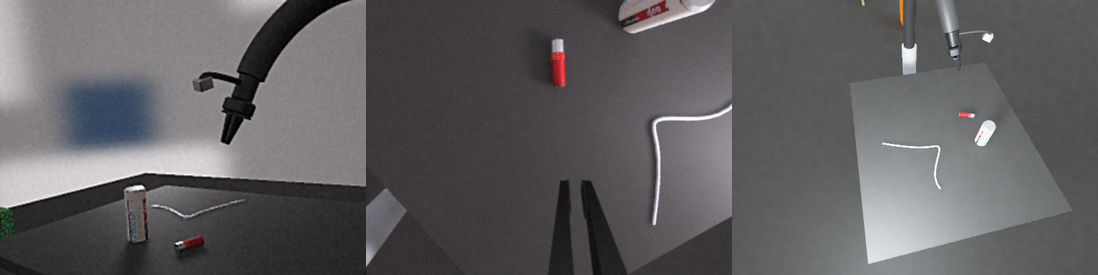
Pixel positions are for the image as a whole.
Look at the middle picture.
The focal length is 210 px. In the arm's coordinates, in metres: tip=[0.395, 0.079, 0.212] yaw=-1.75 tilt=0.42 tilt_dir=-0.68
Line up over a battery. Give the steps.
Battery: at (558, 62)
Where the gripper would land: (532, 116)
Offset right in the picture ≈ 0.040 m
Offset up in the picture ≈ 0.088 m
Picture right, in the arm's axes = (cos(yaw), sin(yaw)) = (cos(-1.75), sin(-1.75)) = (-0.178, -0.984)
Picture up, in the arm's axes = (-sin(yaw), cos(yaw)) = (0.984, -0.178)
Move = offset right · picture right + offset up · picture up = 0.040 · (-0.178, -0.984) + 0.088 · (0.984, -0.178) = (0.079, -0.055) m
Target = tip + move = (0.395, 0.079) + (0.079, -0.055) = (0.474, 0.024) m
Distance to move = √(0.079² + (-0.055)²) = 0.096 m
Already lined up (within 0.02 m)? 0.096 ≥ 0.02, so no
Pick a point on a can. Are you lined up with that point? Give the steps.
Can: at (657, 12)
Where the gripper would land: (532, 116)
Offset right in the picture ≈ 0.153 m
Offset up in the picture ≈ 0.144 m
Picture right, in the arm's axes = (cos(yaw), sin(yaw)) = (cos(-1.75), sin(-1.75)) = (-0.178, -0.984)
Picture up, in the arm's axes = (-sin(yaw), cos(yaw)) = (0.984, -0.178)
Move = offset right · picture right + offset up · picture up = 0.153 · (-0.178, -0.984) + 0.144 · (0.984, -0.178) = (0.114, -0.176) m
Target = tip + move = (0.395, 0.079) + (0.114, -0.176) = (0.509, -0.097) m
Distance to move = √(0.114² + (-0.176)²) = 0.210 m
Lined up (within 0.02 m)? 0.210 ≥ 0.02, so no
